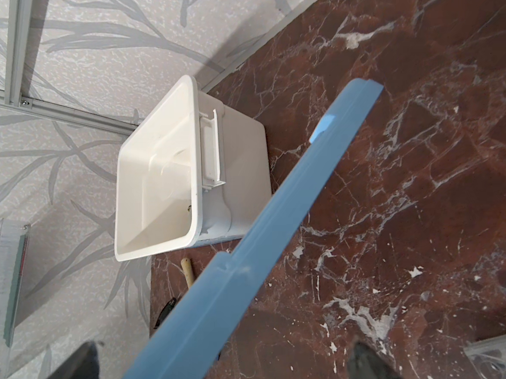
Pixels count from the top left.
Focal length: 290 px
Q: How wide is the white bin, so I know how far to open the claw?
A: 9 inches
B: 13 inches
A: A
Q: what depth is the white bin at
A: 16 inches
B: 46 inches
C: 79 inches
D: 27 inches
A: D
